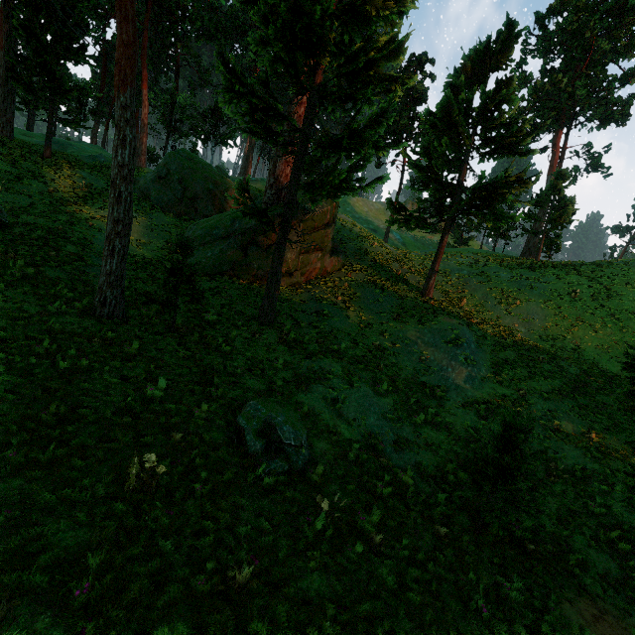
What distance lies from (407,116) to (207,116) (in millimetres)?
26885

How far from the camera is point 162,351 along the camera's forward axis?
10.4m

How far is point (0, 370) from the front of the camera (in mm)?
7152

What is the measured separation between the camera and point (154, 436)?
7133mm

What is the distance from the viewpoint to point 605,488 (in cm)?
1030

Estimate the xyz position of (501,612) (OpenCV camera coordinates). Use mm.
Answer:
(3732, 5985, 6438)

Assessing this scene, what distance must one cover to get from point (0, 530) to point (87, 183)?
2423 cm

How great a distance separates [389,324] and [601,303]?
1822 cm

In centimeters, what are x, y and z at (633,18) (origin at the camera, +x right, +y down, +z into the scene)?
(3440, -3256, 3456)

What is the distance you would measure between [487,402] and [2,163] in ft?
103

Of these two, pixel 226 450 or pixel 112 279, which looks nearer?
pixel 226 450

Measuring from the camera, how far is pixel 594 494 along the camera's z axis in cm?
1023

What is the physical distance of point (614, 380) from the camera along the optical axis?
56.0 feet

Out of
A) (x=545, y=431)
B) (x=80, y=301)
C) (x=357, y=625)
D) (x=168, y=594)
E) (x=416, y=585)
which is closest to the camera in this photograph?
(x=168, y=594)

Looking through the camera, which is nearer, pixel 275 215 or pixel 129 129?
pixel 129 129

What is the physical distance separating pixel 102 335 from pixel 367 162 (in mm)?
11340

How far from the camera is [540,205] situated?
31156 mm

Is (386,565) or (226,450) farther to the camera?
(226,450)

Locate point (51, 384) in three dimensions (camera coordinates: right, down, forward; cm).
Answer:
(-623, 157, 742)

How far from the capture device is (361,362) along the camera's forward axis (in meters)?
13.8

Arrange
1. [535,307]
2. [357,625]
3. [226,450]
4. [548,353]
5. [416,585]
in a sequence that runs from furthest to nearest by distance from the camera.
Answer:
1. [535,307]
2. [548,353]
3. [226,450]
4. [416,585]
5. [357,625]

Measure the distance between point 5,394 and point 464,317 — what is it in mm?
21237

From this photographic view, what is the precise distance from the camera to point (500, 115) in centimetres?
1902
